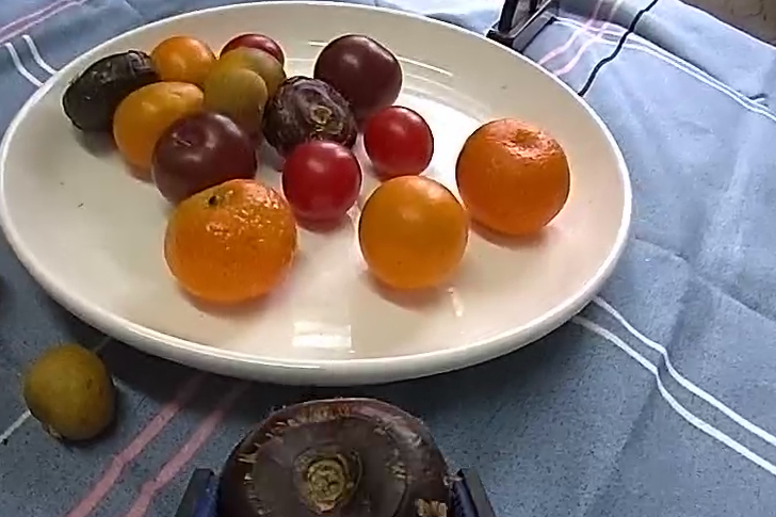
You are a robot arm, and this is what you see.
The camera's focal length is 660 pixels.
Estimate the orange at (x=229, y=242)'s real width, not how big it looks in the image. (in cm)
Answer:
Somewhere near 4.3 cm.
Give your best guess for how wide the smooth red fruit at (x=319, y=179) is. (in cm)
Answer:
About 2.9 cm across.
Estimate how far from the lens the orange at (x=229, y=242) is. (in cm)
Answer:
Approximately 20.0 cm.
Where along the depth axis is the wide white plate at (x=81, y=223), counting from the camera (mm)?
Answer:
Somewhere near 241 mm.
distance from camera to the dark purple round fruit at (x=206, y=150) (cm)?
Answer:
Approximately 22.5 cm.
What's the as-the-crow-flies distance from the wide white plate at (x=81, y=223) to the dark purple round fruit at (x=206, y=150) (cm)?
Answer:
Just about 6.0 cm.
